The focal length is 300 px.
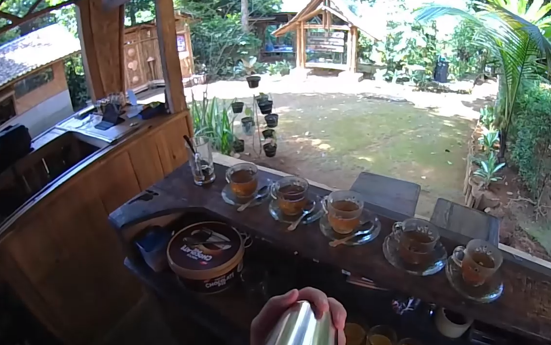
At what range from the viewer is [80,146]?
1864 millimetres

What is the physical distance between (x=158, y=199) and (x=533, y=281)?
100.2cm

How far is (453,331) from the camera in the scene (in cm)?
51.6

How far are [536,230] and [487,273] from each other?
247.1cm

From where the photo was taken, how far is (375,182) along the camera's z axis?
1.35m

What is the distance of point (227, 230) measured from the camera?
779mm

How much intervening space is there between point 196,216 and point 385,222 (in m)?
0.50

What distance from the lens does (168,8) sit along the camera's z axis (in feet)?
4.48

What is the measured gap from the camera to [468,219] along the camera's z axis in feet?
3.50

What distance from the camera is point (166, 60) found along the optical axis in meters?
1.46

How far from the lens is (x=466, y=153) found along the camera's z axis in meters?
3.87

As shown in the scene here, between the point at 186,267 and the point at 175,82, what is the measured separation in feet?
3.94

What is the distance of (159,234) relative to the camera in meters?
0.76

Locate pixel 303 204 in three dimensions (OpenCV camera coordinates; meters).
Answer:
(0.067, 0.077, 0.722)

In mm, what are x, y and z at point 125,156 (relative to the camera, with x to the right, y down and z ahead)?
(-781, -112, 1430)

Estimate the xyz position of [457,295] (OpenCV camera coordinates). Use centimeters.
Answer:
(34.4, 22.5, 45.7)

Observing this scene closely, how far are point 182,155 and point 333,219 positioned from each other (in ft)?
4.35
